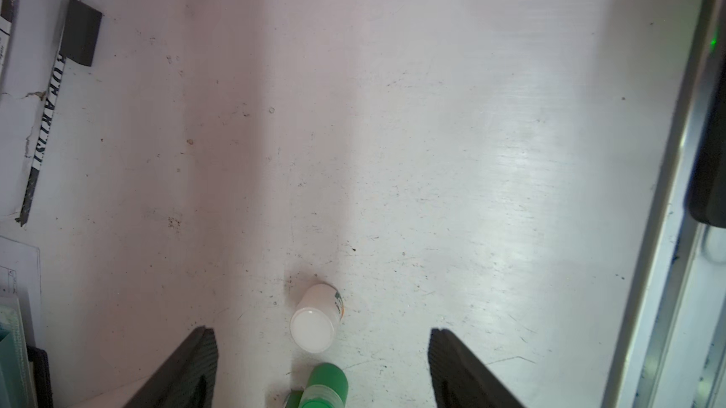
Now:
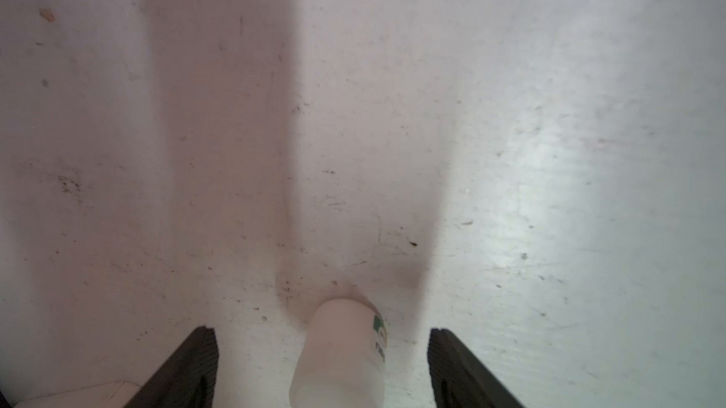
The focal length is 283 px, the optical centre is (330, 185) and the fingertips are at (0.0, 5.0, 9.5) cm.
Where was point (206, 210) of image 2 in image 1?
[250, 235]
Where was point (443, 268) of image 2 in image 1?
[368, 262]
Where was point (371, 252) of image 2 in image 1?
[334, 255]
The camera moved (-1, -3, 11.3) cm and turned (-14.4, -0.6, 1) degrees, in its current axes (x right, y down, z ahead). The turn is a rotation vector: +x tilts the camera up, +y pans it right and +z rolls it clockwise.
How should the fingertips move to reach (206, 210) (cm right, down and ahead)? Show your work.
Match in image 1: (250, 235)
Lens distortion: small
Without the rotation = (250, 235) rotated by (14.4, 0.6, -1) degrees = (254, 165)
Disparity in x = 254 - 206 = 48 px
Pixels from centre = 254 - 330 = -76 px
Depth = (focal length * move right - pixels from centre * move ahead) / disparity = (283 * (-1) - (-76) * 11.3) / 48 = (-283 - (-858.8)) / 48 = 575.8 / 48 = 12.0 cm
Right of the camera = (x - centre x) * depth / focal length = (206 - 330) * 12.0 / 283 = -5.3 cm
Down from the camera = (y - centre y) * depth / focal length = (210 - 185) * 12.0 / 283 = 1.1 cm
From the fingertips = (right, down, depth) - fingertips = (-5.3, 1.1, 12.0) - (0.0, 5.0, 9.5) = (-5.3, -3.9, 2.5) cm
Between the fingers? no
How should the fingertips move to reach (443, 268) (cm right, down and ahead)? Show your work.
Match in image 1: (368, 262)
Lens distortion: small
Without the rotation = (368, 262) rotated by (14.4, 0.6, -1) degrees = (370, 188)
Disparity in y = 188 - 268 = -80 px
Pixels from centre = 188 - 185 = 3 px
Depth = (focal length * move down - pixels from centre * move ahead) / disparity = (283 * (-3) - 3 * 11.3) / (-80) = (-849 - 33.9) / (-80) = -882.9 / (-80) = 11.0 cm
Right of the camera ≈ 4.4 cm
Down from the camera ≈ 3.0 cm
From the fingertips = (right, down, depth) - fingertips = (4.4, 3.0, 11.0) - (0.0, 5.0, 9.5) = (4.4, -2.0, 1.5) cm
Between the fingers? no
